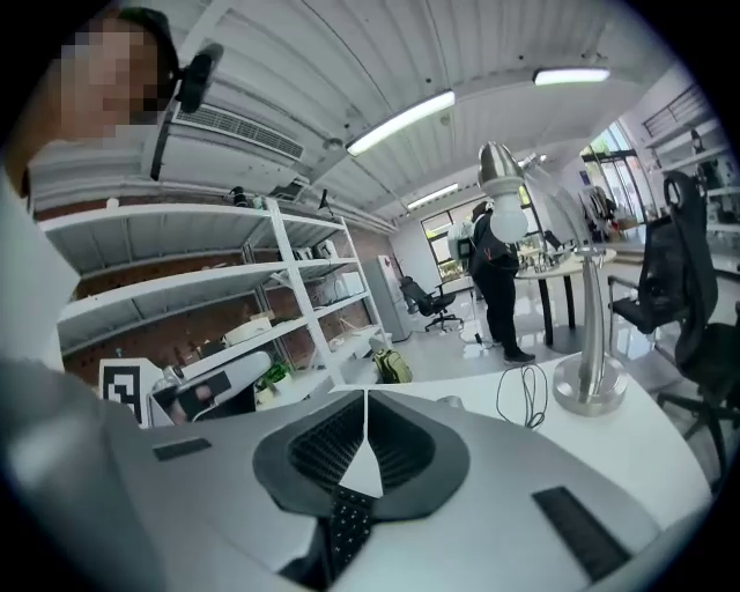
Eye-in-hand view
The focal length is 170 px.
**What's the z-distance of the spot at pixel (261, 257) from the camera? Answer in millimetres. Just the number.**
1694

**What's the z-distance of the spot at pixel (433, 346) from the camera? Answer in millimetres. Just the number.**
2347

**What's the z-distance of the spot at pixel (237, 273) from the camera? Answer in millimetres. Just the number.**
898

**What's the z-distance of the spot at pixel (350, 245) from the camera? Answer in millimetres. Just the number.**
2054

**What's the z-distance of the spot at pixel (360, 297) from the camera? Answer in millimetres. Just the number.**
1904

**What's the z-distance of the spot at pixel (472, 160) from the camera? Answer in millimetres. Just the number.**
2657

